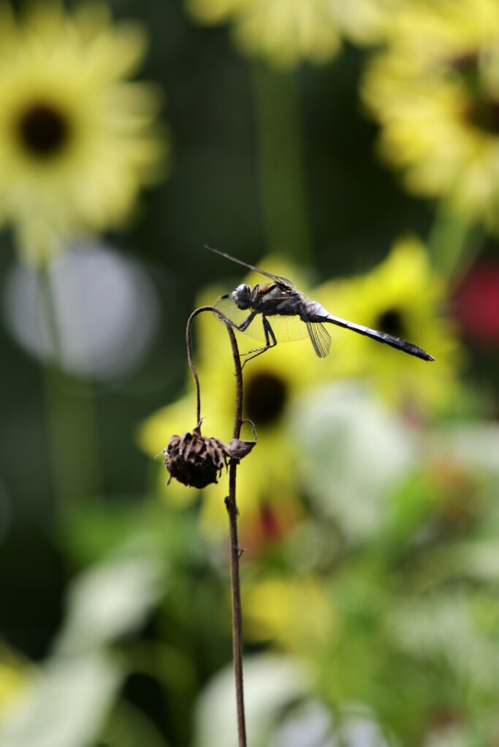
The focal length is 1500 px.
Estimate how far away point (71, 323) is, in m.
0.685
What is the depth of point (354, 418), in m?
0.534
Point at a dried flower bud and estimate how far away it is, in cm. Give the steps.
Pixel: (201, 457)
Opposite edges: (164, 463), (252, 447)
Size in pixels = sqrt((252 - 164)^2 + (463 - 447)^2) = 89 px
Physical size ≈ 1.7 cm
Depth = focal length * physical size / size in pixels = 1500 * 1.7 / 89 = 28.7 cm
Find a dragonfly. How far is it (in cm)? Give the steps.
Pixel: (290, 316)
Opposite edges: (223, 296), (434, 359)
Size in pixels = sqrt((434 - 223)^2 + (359 - 296)^2) = 220 px
Physical size ≈ 4.6 cm
Depth = focal length * physical size / size in pixels = 1500 * 4.6 / 220 = 31.4 cm
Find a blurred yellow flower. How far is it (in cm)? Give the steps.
Pixel: (260, 407)
Opposite edges: (245, 543), (247, 279)
Size in pixels = sqrt((247 - 245)^2 + (543 - 279)^2) = 264 px
Physical size ≈ 9.6 cm
Depth = focal length * physical size / size in pixels = 1500 * 9.6 / 264 = 54.5 cm
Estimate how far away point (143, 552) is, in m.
0.604
